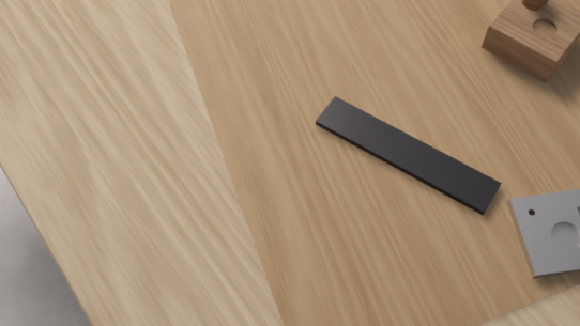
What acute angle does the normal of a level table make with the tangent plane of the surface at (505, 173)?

90°

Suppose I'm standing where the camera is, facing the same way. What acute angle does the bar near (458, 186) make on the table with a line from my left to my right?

35°

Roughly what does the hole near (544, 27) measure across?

2 centimeters

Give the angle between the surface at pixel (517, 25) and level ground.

0°

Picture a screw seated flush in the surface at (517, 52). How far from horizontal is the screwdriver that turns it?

0°

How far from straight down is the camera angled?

31°

